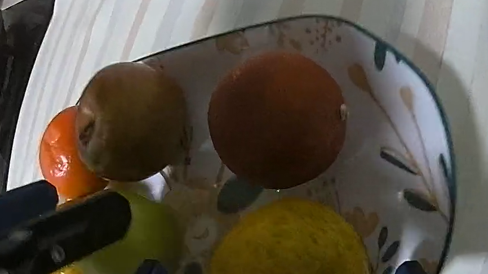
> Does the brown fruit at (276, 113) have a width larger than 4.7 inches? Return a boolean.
False
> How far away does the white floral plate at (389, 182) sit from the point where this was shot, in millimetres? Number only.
141
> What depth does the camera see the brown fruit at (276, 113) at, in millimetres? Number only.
119
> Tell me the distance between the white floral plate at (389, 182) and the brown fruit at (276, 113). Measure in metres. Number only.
0.058
